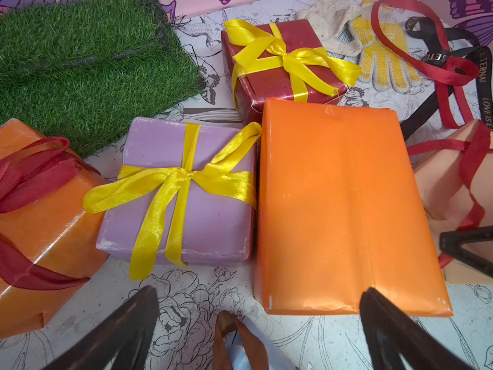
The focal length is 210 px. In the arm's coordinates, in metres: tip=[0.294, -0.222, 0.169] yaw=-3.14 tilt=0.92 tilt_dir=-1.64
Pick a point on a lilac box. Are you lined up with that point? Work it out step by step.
Lilac box: at (221, 224)
Going straight down, the gripper lands at: (246, 292)
Error right in the image ≈ -0.028 m
Error up in the image ≈ 0.053 m
Image right, in the arm's axes = (cos(yaw), sin(yaw)) = (cos(-3.14), sin(-3.14)) = (-1.000, -0.002)
Image up, in the arm's axes = (-sin(yaw), cos(yaw)) = (0.002, -1.000)
Move = error right * image right + error up * image up = -0.028 * (-1.000, -0.002) + 0.053 * (0.002, -1.000) = (0.028, -0.053) m
Target = tip + move = (0.294, -0.222) + (0.028, -0.053) = (0.322, -0.275) m
Distance to move = sqrt(0.028^2 + (-0.053)^2) = 0.060 m
Lined up (within 0.02 m)? 0.060 >= 0.02, so no
